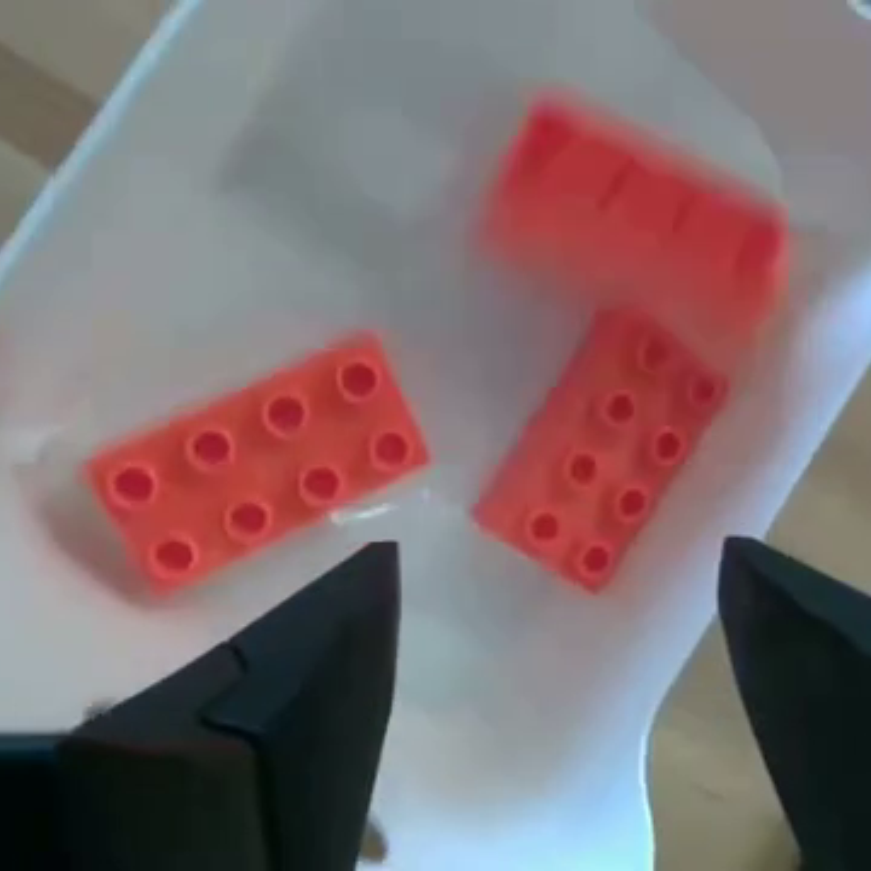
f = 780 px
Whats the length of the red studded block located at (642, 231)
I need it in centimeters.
8.2
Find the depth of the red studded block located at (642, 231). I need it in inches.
7.9
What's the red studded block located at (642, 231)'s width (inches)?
1.6
